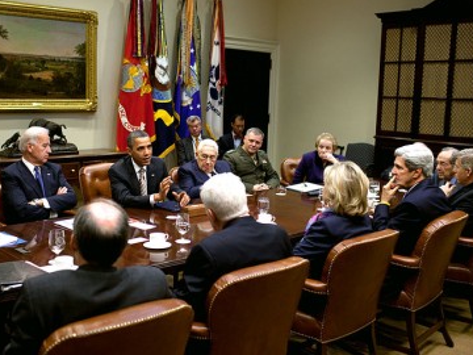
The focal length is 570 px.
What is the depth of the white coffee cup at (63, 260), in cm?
251.9
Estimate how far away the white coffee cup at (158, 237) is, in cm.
294.3
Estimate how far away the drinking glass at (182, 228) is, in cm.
297.9
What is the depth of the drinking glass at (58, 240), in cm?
259.8
